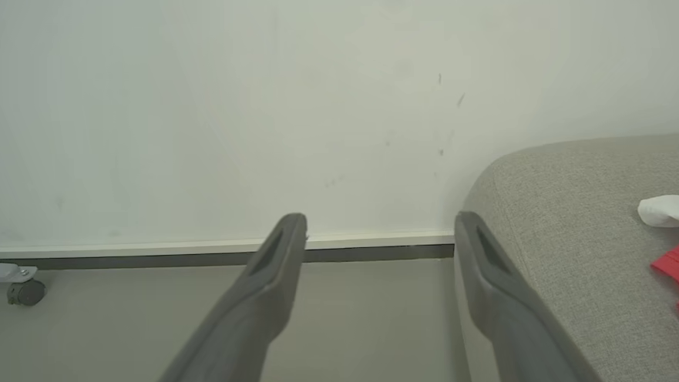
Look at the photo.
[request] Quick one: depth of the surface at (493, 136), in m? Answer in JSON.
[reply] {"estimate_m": 0.584}
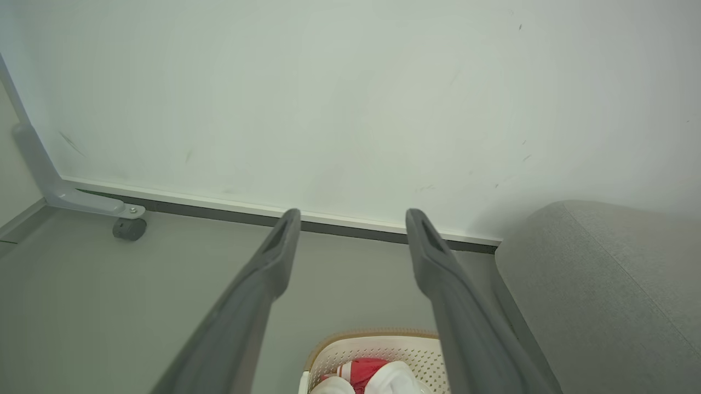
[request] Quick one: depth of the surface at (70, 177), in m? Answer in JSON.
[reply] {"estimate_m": 0.610}
